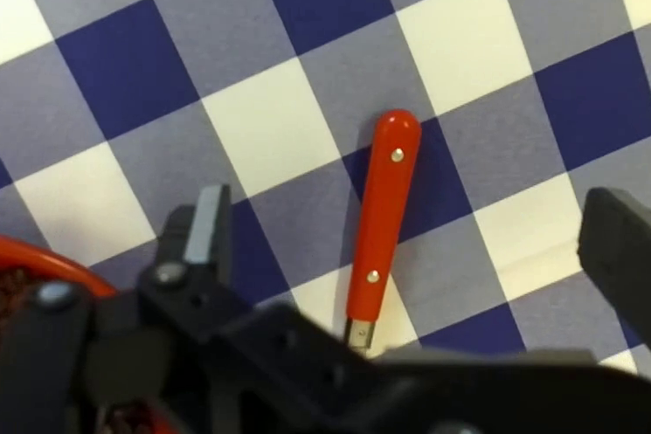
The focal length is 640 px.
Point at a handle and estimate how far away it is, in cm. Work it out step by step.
Location: (397, 136)
Endpoints: (365, 322), (401, 110)
Span in the image = √((401 - 365)² + (322 - 110)²) = 215 px
Real span ≈ 8.8 cm
Depth = focal length · real span / span in the image = 640 · 8.8 / 215 = 26.2 cm
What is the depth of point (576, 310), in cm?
27.6
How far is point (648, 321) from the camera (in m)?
0.133
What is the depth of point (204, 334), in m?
0.098
